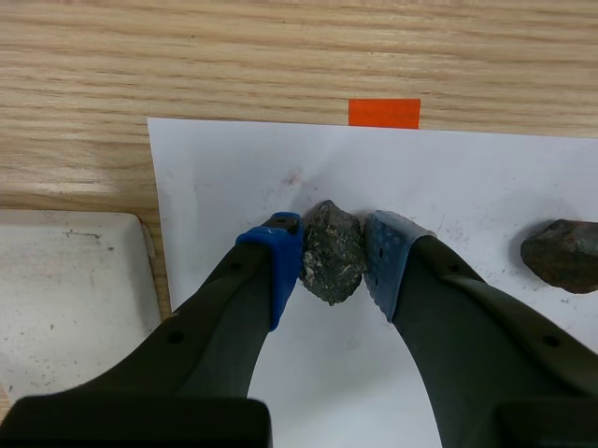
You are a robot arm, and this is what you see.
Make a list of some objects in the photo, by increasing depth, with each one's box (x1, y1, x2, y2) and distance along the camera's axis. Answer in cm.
orange tape piece: [349, 99, 420, 129]; 10.3 cm
white tray: [0, 210, 160, 402]; 11.6 cm
white paper sheet: [148, 119, 598, 448]; 14.9 cm

